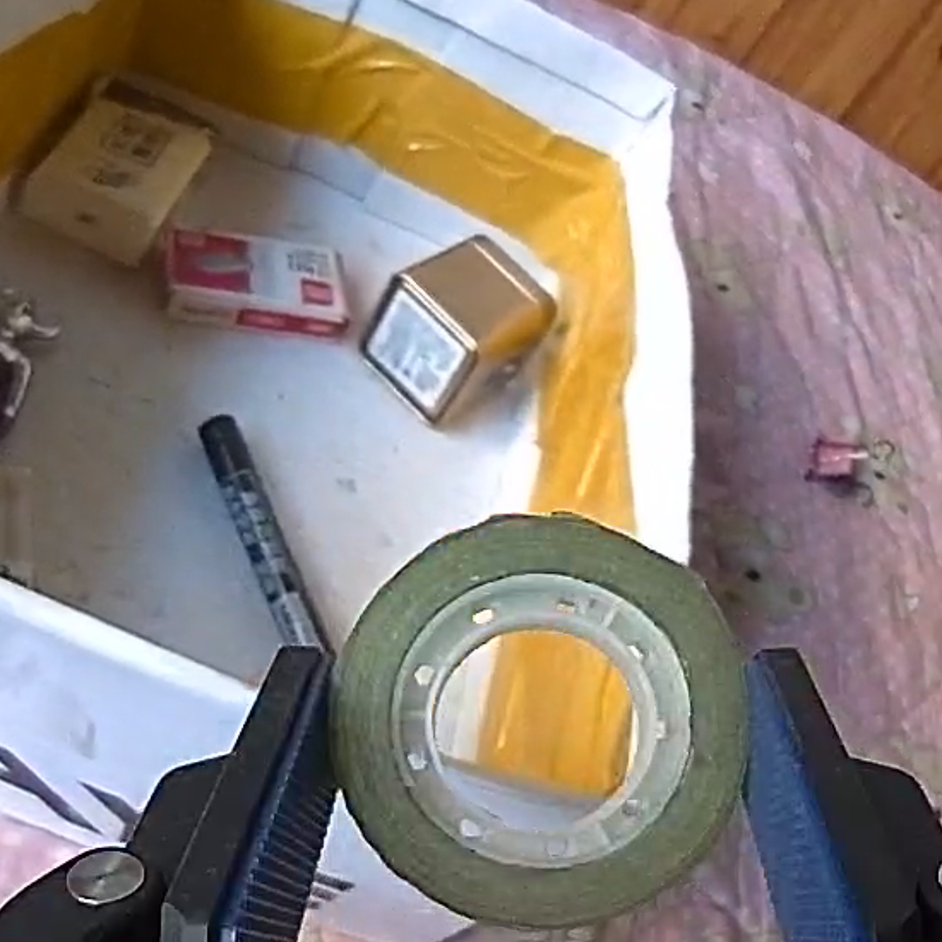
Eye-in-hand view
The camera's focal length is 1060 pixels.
Is it true or false that the tan cardboard packet at (119, 166) lies on the side of the tiny pink clip at (838, 458) opposite the right?
=> True.
A scan reads the image's pixels row by row starting from the top. Which does it reach first, the tan cardboard packet at (119, 166) or the tiny pink clip at (838, 458)?
=> The tan cardboard packet.
If this photo were rotated a quarter turn clockwise, which part would the tan cardboard packet at (119, 166) end up in, top or bottom?
=> Top.
If the robot was trying to centre the black pen at (256, 526), did its aim overshoot to the right?
=> Yes.
If the black pen at (256, 526) were in the middle of the frame, which direction, left or right, would the camera turn to put the tiny pink clip at (838, 458) there instead?
=> Right.
